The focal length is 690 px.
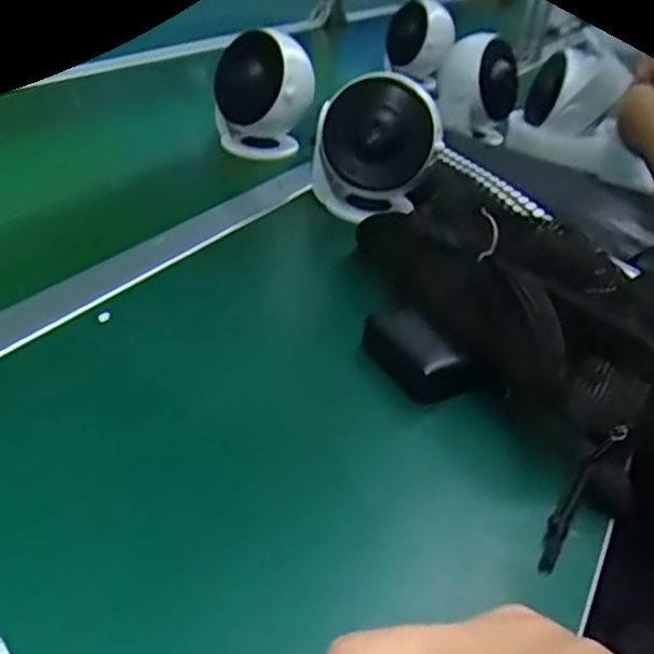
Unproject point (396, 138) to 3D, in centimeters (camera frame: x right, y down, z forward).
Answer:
(6.0, -16.2, 59.5)

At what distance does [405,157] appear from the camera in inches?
23.54

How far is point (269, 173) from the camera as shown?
79.2cm

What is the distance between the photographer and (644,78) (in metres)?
0.759

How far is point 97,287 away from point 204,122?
1.046 ft

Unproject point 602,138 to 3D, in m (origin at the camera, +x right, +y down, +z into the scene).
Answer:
(0.320, -0.219, 0.801)

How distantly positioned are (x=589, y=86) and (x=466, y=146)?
0.503 feet

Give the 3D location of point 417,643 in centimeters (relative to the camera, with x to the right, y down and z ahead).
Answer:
(1.7, 6.1, 13.2)

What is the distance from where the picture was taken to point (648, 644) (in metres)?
0.404

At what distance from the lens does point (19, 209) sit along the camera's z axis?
74.7 cm

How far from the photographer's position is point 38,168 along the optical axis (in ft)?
2.428

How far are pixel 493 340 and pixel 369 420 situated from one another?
0.306ft

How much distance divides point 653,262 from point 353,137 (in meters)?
0.297

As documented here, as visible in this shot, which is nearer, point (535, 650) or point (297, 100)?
point (535, 650)

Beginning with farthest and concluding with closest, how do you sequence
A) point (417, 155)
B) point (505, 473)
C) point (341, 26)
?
1. point (341, 26)
2. point (417, 155)
3. point (505, 473)

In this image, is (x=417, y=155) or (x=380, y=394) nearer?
(x=380, y=394)

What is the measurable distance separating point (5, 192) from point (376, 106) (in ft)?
1.356

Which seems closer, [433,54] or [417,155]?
[417,155]

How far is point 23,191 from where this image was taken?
29.26 inches

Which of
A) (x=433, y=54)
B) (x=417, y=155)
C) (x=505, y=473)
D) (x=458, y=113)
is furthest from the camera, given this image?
(x=433, y=54)

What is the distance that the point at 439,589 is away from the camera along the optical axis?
1.370ft

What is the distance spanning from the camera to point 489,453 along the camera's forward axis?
0.404 meters

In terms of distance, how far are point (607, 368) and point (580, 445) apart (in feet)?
0.263
